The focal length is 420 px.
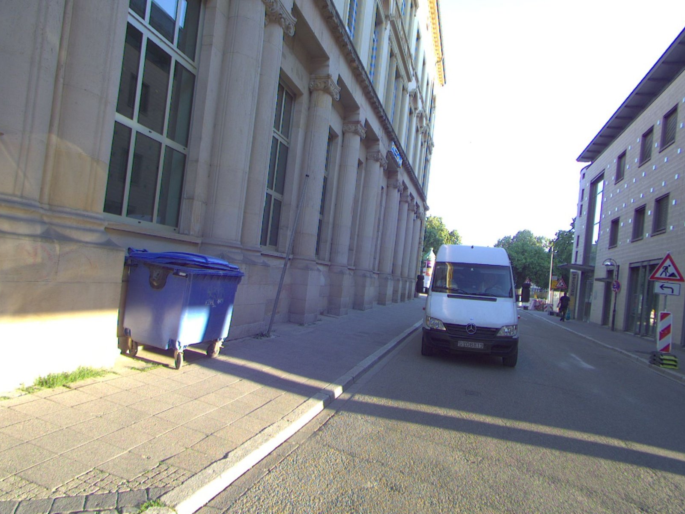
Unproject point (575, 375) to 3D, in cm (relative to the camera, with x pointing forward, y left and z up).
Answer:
(833, -462, -227)

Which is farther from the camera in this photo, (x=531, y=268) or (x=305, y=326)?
(x=531, y=268)

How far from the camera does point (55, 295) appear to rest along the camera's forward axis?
3.97 m

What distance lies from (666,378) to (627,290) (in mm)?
12876

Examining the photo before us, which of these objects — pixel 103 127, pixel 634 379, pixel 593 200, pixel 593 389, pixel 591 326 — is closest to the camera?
pixel 103 127

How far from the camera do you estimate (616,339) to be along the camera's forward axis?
17.9 meters

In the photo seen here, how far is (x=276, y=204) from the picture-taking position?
34.2 feet

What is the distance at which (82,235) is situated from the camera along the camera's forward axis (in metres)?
4.23

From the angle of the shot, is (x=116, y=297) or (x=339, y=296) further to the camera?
(x=339, y=296)

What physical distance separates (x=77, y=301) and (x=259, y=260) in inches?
149

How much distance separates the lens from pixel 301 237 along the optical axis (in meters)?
10.5

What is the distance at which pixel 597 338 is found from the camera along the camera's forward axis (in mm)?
17590

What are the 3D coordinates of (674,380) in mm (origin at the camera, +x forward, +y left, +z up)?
(9738, -7689, -2755)

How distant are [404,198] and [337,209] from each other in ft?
37.1

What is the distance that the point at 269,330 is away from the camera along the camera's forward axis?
8.84 metres

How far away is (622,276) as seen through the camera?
2192cm

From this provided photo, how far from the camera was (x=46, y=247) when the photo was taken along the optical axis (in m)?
3.87

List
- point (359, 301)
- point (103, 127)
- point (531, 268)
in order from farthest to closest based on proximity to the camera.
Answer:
point (531, 268) > point (359, 301) > point (103, 127)

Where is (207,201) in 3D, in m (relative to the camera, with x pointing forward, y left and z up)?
(7.05, 2.25, 0.89)

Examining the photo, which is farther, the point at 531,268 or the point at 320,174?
the point at 531,268

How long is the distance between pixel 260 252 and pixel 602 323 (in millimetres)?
23512

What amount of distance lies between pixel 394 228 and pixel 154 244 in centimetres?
1619

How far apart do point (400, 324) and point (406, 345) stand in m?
3.64
